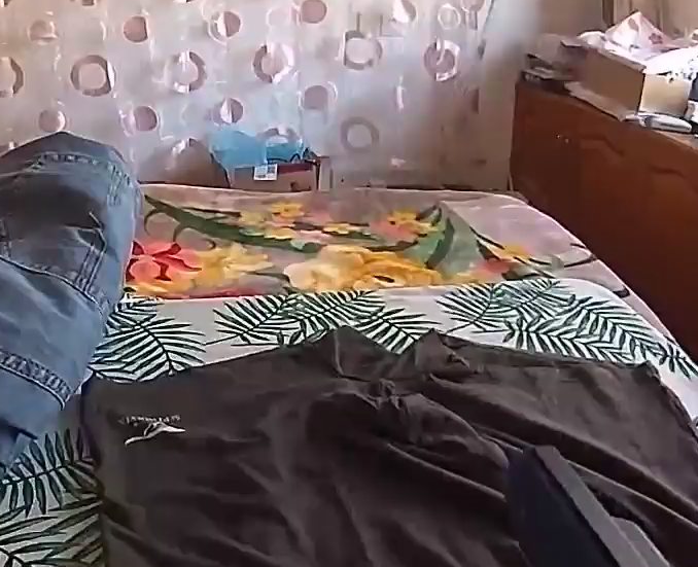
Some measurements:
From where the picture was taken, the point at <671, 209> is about one thousand six hundred twenty-one millimetres away.
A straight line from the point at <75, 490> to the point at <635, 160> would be one thousand eight hundred fourteen millimetres long.
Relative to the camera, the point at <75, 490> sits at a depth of three hundred forty millimetres.
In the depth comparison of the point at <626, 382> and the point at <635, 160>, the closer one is the point at <626, 382>.
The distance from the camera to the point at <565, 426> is four hundred twenty-four millimetres.
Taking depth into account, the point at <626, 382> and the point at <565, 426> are ninety-six millimetres apart.
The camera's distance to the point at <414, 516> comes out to three hundred forty-four millimetres.
